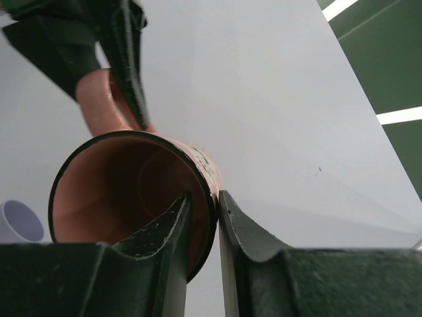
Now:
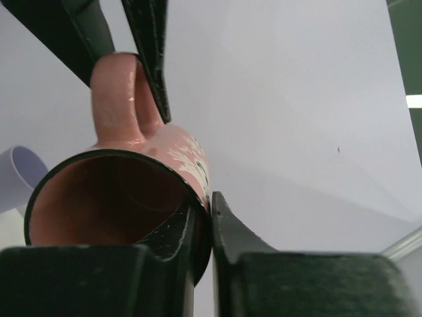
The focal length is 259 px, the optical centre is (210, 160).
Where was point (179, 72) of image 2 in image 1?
[156, 119]
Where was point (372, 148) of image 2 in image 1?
[354, 164]
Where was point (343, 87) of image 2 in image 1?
[313, 111]
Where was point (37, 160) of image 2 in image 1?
[30, 213]
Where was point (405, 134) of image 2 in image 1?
[383, 147]
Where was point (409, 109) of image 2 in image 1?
[382, 126]
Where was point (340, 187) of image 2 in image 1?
[330, 206]
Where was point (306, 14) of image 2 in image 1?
[265, 54]
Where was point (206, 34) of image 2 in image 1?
[177, 83]
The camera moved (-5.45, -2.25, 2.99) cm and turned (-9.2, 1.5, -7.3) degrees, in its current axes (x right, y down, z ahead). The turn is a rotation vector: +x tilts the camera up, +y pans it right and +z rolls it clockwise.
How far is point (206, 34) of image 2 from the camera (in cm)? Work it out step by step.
Match in image 1: (177, 83)
Lens distortion: small
Without the rotation = (177, 83) rotated by (9.2, -1.5, 7.3) degrees = (181, 30)
Shift in x = 181 − 206 = -25 px
Pixels from centre = 181 − 210 = -29 px
Depth = (focal length × move right − pixels from centre × move ahead) / shift = (259 × (-5.45) − (-29) × 2.99) / (-25) = (-1411.55 − (-86.71)) / (-25) = -1324.84 / (-25) = 53.0 cm
